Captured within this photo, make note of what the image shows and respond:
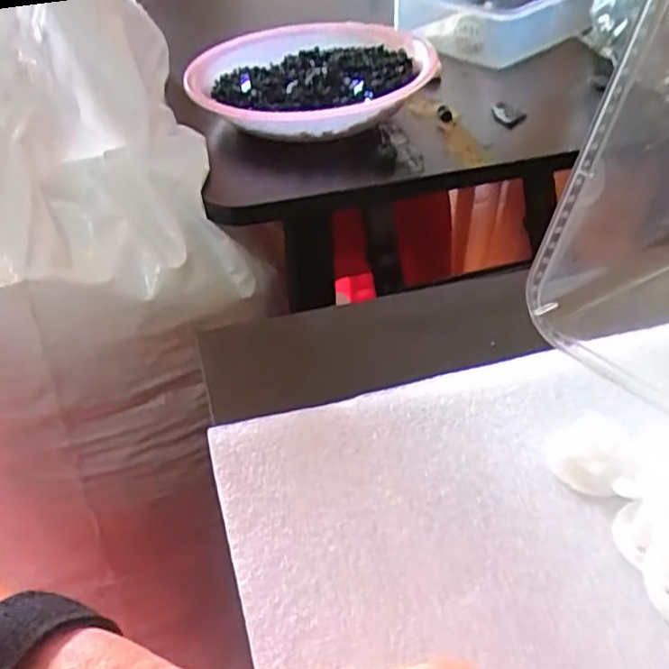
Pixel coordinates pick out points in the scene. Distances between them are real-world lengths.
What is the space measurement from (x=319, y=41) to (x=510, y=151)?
180 mm

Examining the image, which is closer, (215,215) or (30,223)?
(30,223)

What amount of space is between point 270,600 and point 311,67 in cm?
45.5

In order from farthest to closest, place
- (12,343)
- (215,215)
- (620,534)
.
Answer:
(215,215) > (12,343) > (620,534)

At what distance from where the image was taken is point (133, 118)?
19.51 inches

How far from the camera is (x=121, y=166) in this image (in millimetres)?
464

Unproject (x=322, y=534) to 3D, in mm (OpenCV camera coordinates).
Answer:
(-4, 73, 244)

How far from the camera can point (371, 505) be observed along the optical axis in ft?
0.828

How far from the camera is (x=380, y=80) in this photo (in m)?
0.489

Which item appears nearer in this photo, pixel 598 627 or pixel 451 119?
pixel 598 627

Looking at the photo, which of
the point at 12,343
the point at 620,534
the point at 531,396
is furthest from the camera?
the point at 12,343

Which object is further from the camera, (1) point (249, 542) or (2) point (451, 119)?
(2) point (451, 119)

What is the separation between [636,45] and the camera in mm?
545

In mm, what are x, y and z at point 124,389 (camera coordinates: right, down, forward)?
(-144, 38, 459)

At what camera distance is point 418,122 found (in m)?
0.538

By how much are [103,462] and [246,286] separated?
170 millimetres

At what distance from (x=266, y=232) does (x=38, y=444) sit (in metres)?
0.218

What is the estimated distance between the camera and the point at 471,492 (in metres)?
0.257

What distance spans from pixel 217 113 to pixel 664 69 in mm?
358

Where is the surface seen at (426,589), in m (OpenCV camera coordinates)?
(0.031, 0.087, 0.229)

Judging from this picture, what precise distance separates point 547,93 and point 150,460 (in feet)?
1.336

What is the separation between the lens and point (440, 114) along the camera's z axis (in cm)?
52.8

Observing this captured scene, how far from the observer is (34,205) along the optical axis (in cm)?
42.2
